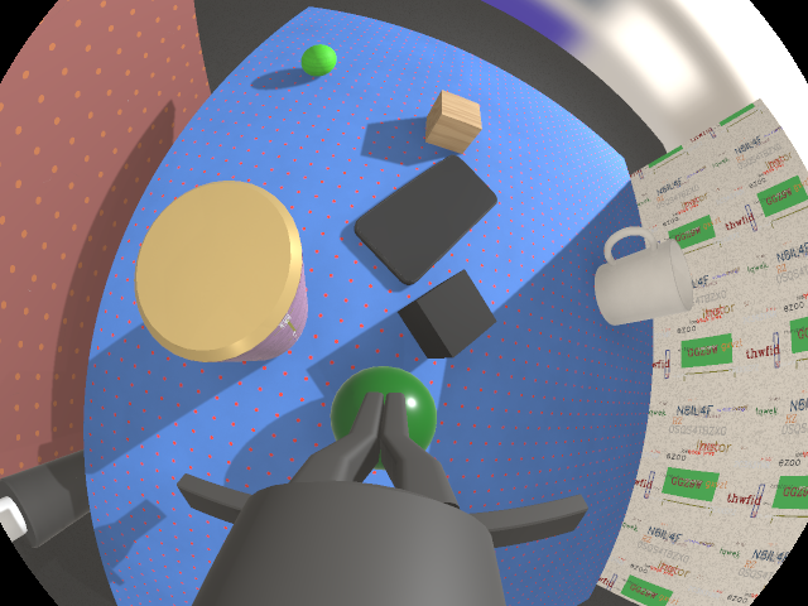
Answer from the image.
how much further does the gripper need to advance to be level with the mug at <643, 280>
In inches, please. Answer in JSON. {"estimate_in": 5.8}
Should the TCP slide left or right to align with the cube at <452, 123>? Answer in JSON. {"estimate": "right"}
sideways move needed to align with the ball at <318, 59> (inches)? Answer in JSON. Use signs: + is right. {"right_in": -3.4}
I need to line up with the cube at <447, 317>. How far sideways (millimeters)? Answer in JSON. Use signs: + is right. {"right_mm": 33}
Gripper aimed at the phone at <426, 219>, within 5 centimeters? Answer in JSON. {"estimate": false}
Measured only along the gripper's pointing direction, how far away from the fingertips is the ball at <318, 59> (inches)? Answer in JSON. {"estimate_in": 6.8}
